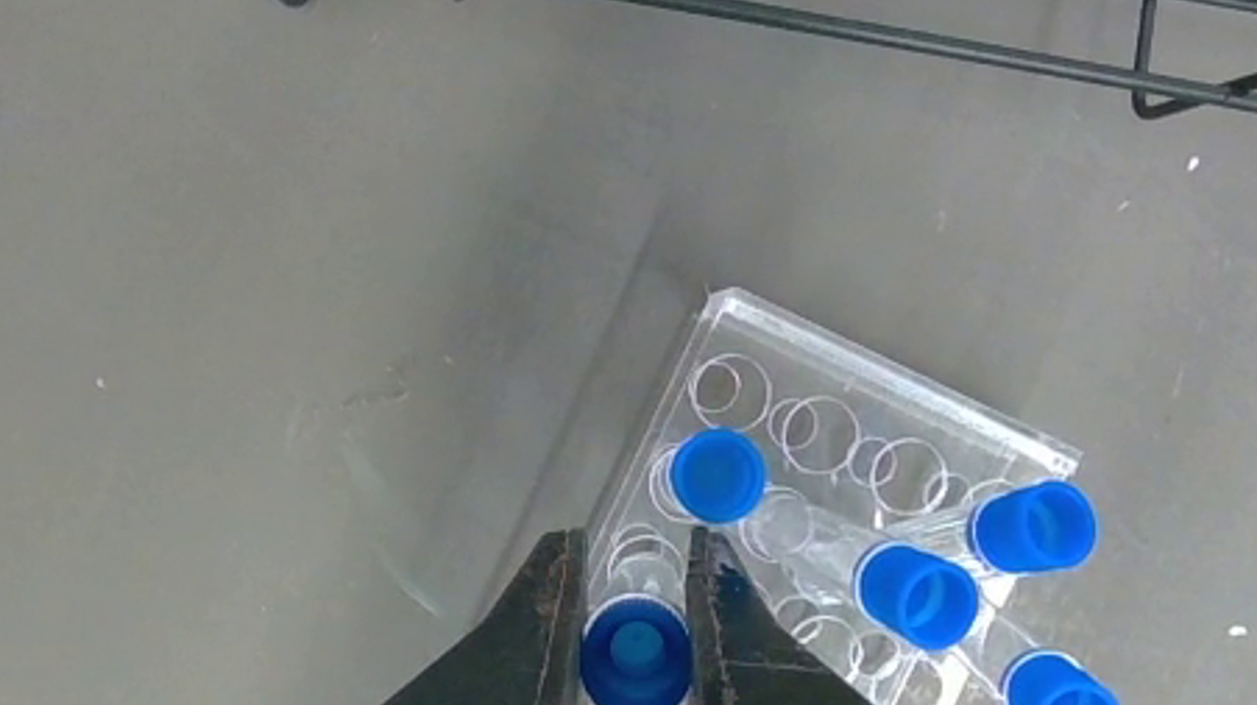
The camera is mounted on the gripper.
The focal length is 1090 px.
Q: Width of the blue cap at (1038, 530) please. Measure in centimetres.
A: About 1.2 cm
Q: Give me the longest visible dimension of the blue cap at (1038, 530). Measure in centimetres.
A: About 1.8 cm
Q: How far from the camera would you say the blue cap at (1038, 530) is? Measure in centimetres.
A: About 15.6 cm
